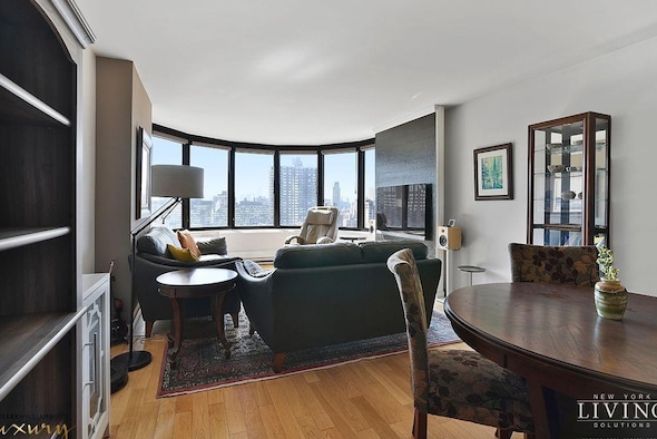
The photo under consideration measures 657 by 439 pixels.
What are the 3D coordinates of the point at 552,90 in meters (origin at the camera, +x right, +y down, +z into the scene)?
(2.18, -1.25, 3.28)

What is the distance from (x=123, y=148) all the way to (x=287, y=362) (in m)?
2.45

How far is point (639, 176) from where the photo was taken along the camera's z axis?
267 centimetres

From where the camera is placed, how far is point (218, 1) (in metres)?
2.13

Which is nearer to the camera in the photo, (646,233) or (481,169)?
(646,233)

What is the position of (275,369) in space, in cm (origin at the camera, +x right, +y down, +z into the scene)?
(-38, 108, 244)

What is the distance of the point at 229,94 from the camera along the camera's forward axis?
12.9 feet

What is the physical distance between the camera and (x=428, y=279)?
2.89 m

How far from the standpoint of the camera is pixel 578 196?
289 cm

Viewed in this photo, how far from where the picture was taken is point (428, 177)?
463 cm

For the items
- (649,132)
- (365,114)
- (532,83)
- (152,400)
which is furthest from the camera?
(365,114)

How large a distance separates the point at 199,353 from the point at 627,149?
3.83 m

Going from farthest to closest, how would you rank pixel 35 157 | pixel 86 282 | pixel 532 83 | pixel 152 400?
1. pixel 532 83
2. pixel 152 400
3. pixel 86 282
4. pixel 35 157

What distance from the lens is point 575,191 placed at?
2.93 m

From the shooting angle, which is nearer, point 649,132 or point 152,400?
point 152,400

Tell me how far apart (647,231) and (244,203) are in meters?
6.34

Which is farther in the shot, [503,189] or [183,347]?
[503,189]

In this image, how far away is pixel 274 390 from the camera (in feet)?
7.26

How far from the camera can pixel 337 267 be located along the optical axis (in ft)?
8.26

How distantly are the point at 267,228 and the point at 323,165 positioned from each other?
1.90 m

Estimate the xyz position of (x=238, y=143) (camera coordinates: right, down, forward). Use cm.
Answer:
(-189, -161, 706)

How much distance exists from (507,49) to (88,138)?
11.8ft

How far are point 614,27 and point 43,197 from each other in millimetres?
3550
